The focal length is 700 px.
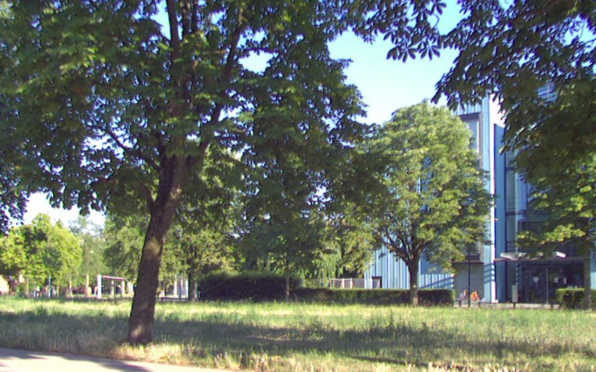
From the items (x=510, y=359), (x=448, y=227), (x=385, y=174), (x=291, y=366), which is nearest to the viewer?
(x=291, y=366)

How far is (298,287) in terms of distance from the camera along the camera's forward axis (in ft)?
159

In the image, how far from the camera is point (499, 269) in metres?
49.8

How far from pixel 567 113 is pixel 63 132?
28.8ft

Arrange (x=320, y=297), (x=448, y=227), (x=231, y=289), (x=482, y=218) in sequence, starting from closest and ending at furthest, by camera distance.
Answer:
(x=448, y=227) → (x=482, y=218) → (x=320, y=297) → (x=231, y=289)

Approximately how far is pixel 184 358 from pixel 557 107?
736 centimetres

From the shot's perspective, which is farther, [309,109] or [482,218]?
[482,218]

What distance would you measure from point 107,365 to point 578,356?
7596 millimetres

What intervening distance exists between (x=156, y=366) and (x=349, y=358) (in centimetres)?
306

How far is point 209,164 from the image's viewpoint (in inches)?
585

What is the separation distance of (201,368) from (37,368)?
268 centimetres

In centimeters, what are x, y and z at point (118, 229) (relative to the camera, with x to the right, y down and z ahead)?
(-1182, 282, 4517)

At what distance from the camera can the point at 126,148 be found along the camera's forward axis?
14.3 metres

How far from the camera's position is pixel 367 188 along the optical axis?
12.7 m

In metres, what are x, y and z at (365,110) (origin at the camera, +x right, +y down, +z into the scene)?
(1.27, -1.38, 13.68)

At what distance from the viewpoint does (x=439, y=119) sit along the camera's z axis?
3694 cm

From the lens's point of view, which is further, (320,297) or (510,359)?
(320,297)

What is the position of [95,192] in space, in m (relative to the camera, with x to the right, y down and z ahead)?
(-3.88, 0.11, 13.19)

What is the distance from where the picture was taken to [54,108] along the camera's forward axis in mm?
11240

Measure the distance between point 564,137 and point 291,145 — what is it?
4.71 meters

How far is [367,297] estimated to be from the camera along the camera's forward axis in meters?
44.8

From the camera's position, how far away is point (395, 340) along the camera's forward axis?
13.9m

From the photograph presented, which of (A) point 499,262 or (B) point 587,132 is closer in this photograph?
(B) point 587,132
